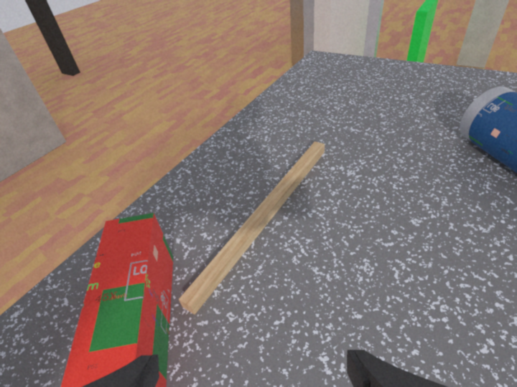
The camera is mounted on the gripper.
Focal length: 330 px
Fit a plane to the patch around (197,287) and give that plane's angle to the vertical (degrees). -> about 90°
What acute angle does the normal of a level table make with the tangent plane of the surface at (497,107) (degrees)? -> about 52°
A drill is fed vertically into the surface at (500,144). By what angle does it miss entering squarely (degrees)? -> about 89°
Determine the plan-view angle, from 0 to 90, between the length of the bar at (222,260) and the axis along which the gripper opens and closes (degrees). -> about 56°
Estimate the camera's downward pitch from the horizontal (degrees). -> about 42°
